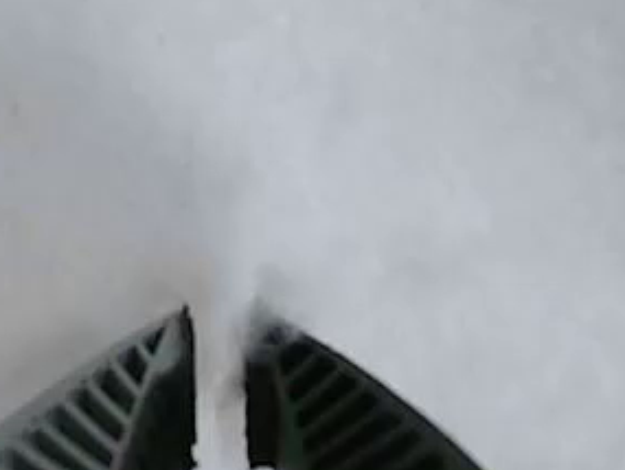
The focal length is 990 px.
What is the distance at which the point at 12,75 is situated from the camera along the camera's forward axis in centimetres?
13.3

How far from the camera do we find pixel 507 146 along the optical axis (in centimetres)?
13.9

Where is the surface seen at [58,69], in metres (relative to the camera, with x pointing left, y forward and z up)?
(0.035, 0.134, 0.023)

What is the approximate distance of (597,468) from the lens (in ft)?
0.473

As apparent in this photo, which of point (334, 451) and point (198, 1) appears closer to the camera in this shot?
point (334, 451)

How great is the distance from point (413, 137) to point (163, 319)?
1.67 inches

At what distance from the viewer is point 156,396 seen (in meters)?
0.110

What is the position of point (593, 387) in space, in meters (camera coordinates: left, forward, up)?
(-0.039, 0.143, -0.021)

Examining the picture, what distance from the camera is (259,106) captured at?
0.136 meters

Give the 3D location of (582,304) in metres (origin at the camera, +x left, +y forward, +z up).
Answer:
(-0.037, 0.142, -0.009)

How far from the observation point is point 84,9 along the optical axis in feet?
0.437

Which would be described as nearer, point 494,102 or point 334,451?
point 334,451

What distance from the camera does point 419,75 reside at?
13.7 cm

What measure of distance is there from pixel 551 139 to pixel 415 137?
0.74 inches

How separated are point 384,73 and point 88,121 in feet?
0.136

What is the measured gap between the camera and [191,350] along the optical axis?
127mm

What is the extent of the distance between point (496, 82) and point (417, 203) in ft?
0.065

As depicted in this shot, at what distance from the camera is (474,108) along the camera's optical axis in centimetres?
13.8

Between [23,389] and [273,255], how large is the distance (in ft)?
0.129

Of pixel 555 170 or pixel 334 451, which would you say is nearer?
pixel 334 451
